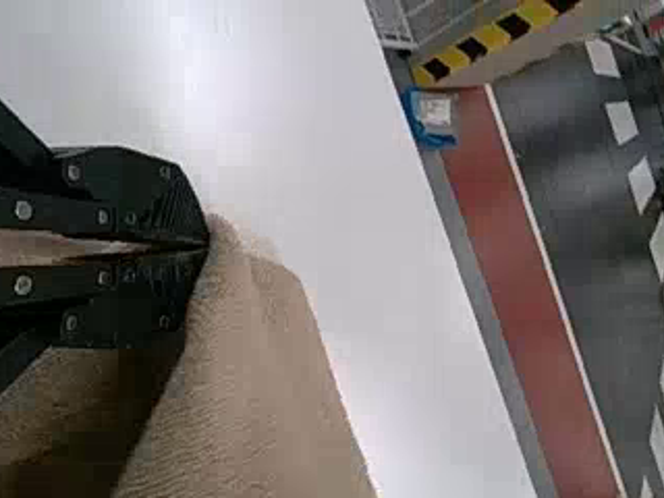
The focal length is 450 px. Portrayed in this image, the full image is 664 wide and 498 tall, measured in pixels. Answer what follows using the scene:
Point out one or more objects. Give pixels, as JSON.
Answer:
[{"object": "towel", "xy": [252, 382]}]

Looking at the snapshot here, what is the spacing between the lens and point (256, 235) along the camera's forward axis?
29.6 cm

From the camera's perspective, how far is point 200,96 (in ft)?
0.944

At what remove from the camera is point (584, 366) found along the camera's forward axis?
294.0 cm

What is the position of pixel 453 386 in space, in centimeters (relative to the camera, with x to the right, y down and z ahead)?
(11.1, 12.6, 40.4)

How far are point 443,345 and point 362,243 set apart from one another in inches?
5.04

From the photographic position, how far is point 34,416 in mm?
191

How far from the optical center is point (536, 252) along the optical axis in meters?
2.757

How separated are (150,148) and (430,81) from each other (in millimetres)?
2068

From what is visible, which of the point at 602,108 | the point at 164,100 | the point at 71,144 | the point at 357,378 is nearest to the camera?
the point at 71,144

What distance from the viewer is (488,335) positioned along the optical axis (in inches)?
81.71

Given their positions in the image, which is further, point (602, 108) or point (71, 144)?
point (602, 108)

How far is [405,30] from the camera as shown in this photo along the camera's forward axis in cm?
200.0

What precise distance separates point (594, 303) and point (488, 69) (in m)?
2.158

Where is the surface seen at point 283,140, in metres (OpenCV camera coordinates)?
(-0.034, -0.079, 0.328)

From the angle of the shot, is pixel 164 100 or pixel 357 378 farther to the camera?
pixel 357 378

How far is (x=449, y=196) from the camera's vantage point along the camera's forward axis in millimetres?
2112

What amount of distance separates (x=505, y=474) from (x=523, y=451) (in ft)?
6.407
